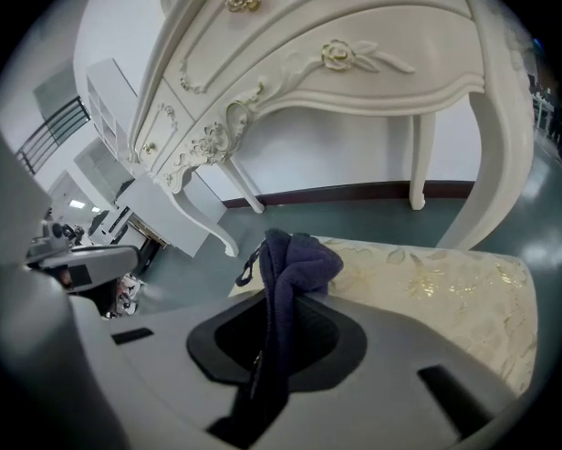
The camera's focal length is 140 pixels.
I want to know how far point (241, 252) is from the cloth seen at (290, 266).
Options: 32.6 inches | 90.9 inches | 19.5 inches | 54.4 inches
32.6 inches

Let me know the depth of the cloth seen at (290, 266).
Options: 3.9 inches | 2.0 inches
3.9 inches

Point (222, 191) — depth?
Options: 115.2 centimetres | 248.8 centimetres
115.2 centimetres

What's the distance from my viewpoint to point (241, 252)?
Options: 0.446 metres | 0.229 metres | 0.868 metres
0.868 metres

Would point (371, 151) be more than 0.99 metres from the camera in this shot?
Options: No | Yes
No

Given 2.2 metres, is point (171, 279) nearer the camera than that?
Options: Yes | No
Yes

